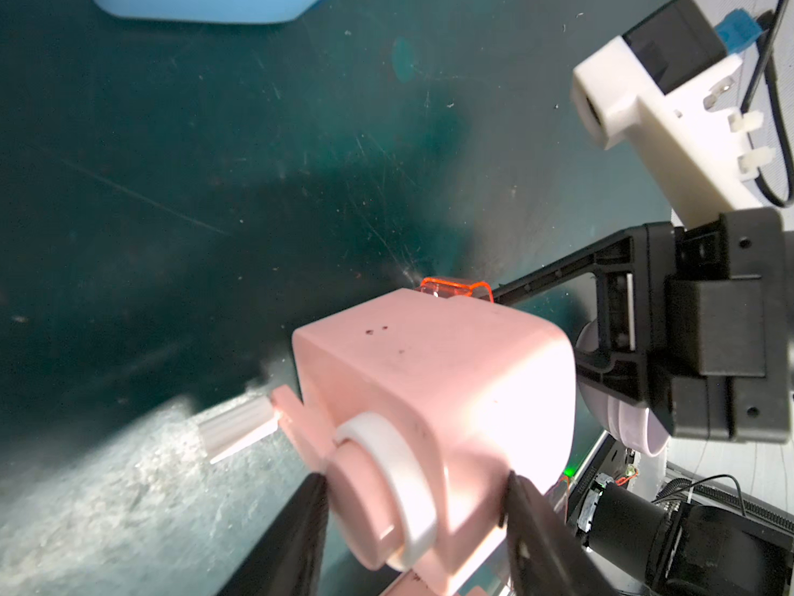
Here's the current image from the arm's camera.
(1) For this image, determine the depth of the back pink sharpener.
Solution: Around 3.4 in.
(2) How much is the width of the back pink sharpener?
Solution: Something like 3.3 in.
